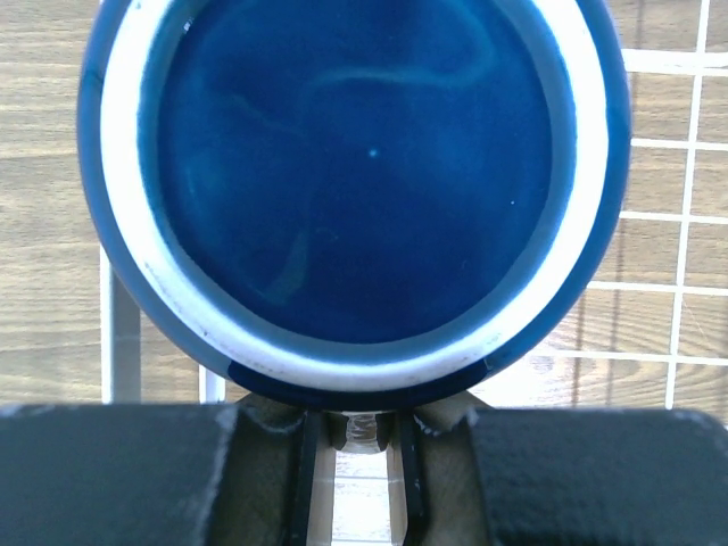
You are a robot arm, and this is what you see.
Between the navy mug at (354, 172) and the point at (703, 360), which is nearer the lens?

The navy mug at (354, 172)

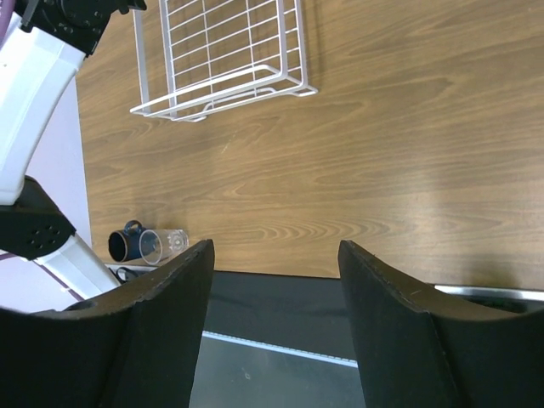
Between the point at (355, 240) and the small dark blue cup at (126, 243), which is nearer the lens?

The point at (355, 240)

